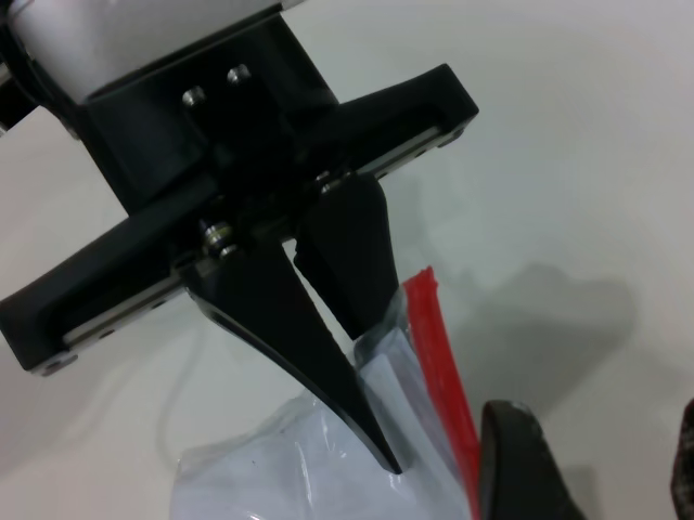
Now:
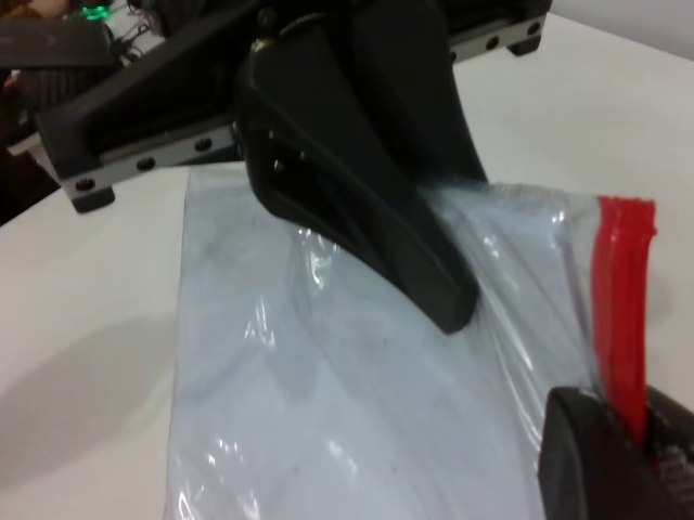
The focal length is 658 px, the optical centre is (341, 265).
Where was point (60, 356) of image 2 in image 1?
hidden
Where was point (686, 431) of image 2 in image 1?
on the gripper
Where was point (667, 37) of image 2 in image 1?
out of view
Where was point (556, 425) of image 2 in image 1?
on the gripper
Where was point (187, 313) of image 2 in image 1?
hidden
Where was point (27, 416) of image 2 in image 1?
out of view
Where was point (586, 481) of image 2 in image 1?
on the gripper
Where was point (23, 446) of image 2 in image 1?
out of view
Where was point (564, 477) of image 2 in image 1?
on the gripper
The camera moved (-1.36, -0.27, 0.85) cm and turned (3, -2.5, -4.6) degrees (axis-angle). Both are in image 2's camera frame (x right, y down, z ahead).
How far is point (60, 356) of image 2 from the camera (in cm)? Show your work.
Same point in image 1: hidden, so can't triangulate
Depth: about 45.7 cm
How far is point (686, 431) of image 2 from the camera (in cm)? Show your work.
Same point in image 1: it moves with the camera, so can't triangulate
Depth: about 10.8 cm
